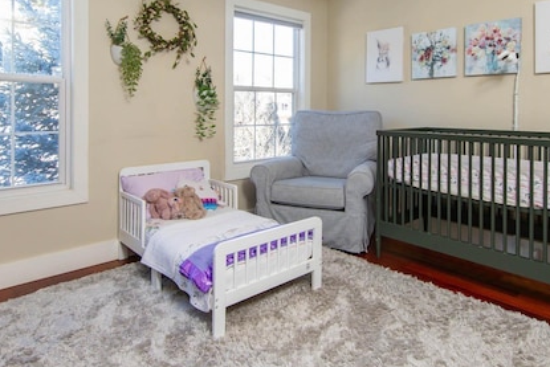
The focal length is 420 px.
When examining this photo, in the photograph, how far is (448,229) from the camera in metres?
2.45

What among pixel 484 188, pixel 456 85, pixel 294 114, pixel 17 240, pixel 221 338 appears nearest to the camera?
pixel 221 338

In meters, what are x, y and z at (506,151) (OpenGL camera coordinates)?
(1.24, 0.17, -2.10)

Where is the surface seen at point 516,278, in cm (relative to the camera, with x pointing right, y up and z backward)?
(151, -60, -249)

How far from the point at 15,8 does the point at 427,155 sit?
2.64m

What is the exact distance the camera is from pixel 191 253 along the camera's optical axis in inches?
82.4

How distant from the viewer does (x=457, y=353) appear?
67.1 inches

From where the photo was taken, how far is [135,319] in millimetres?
2111

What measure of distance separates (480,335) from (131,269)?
2073mm

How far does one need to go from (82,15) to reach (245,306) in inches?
81.7

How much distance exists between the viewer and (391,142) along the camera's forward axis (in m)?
2.80

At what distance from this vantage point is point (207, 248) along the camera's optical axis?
80.9 inches

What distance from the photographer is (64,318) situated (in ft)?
7.06

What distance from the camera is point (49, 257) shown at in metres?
2.76

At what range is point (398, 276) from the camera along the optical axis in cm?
252

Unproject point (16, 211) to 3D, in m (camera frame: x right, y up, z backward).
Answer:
(-1.51, -0.16, -2.62)

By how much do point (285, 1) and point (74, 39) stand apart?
1896mm

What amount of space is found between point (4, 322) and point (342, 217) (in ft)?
6.58

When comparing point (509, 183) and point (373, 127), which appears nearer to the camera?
point (509, 183)

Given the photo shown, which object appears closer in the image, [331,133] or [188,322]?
[188,322]

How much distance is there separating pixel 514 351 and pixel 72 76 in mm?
2885

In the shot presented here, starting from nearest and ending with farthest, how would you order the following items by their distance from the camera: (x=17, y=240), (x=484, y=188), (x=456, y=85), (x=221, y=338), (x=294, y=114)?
1. (x=221, y=338)
2. (x=484, y=188)
3. (x=17, y=240)
4. (x=456, y=85)
5. (x=294, y=114)

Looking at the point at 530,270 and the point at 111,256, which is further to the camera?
the point at 111,256
